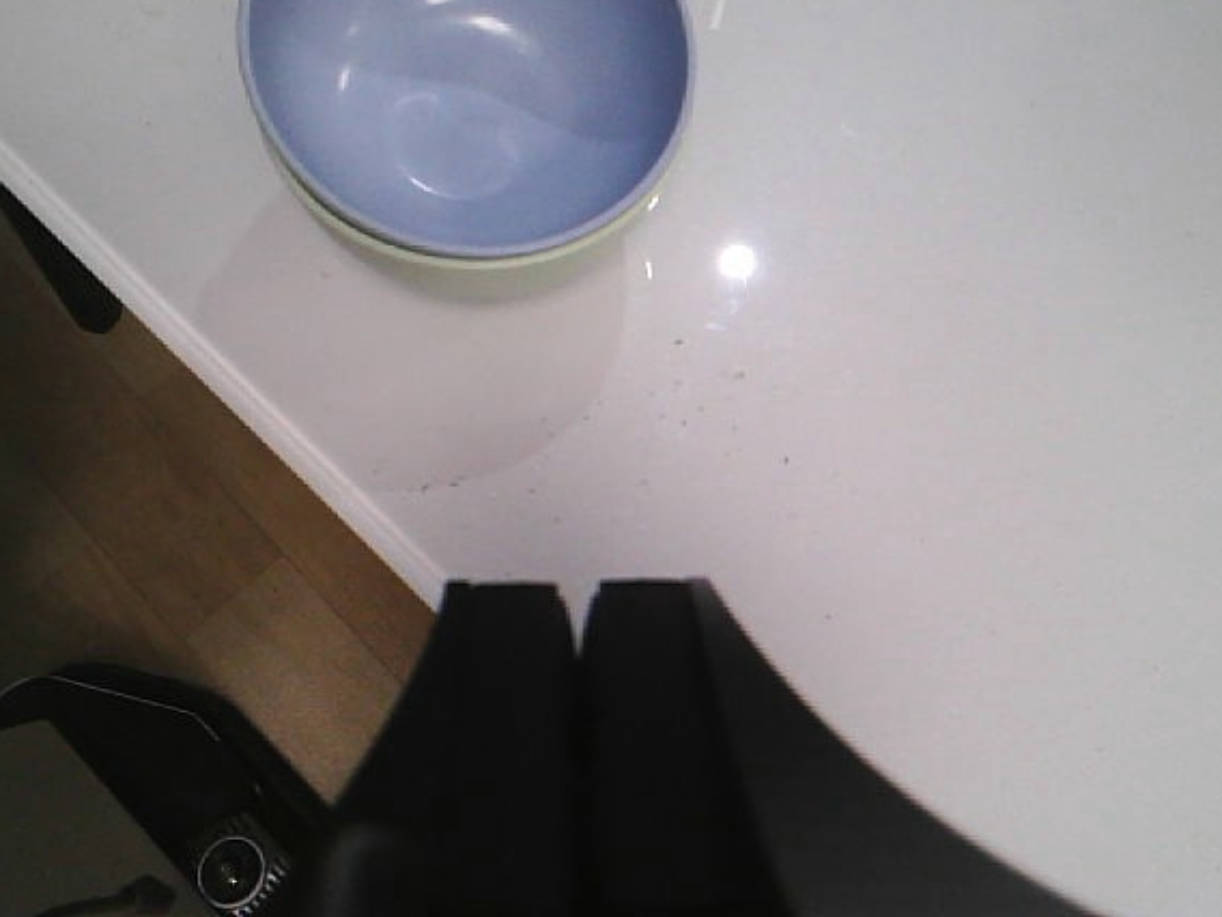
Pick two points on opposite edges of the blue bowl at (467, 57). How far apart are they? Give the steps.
True size ≈ 13.2 cm
Edge pixels: (244, 72), (691, 72)
Size in pixels = 691 − 244 = 447 px
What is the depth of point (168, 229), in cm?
36.8
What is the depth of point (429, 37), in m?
0.366
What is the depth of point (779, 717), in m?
0.086
